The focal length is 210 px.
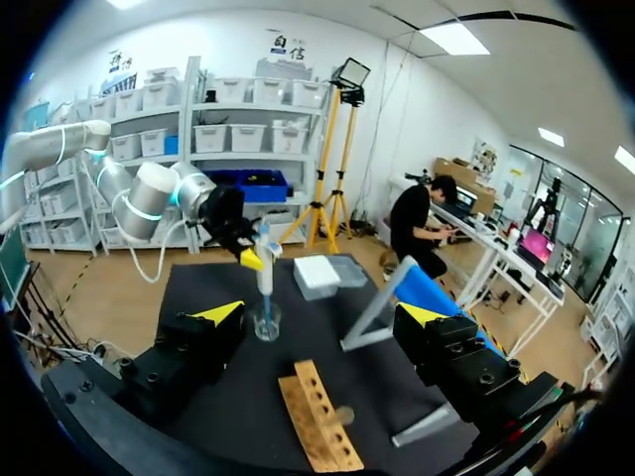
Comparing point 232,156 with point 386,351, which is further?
point 232,156

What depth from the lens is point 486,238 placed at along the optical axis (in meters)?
1.321

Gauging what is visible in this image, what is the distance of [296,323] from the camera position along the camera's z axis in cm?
51.1

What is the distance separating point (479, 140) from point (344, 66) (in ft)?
11.423

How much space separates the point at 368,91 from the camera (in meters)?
2.043

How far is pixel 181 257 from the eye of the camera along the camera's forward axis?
1.688m

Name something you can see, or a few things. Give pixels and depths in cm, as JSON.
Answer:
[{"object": "pale box", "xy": [319, 273], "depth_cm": 60.9}]

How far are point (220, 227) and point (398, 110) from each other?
2.756 metres

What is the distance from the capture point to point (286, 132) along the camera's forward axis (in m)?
1.538

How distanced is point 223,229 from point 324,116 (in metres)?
1.557

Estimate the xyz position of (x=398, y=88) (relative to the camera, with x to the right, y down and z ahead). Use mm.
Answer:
(989, -1850, 2109)

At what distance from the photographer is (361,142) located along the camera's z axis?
7.717 ft

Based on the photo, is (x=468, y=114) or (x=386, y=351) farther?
(x=468, y=114)

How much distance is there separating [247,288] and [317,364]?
31.2cm

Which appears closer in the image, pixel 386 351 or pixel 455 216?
pixel 386 351

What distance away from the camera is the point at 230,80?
1.245 m

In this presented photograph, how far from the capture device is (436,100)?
2.328m

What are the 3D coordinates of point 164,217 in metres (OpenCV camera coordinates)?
(-1.546, -0.141, 1.631)
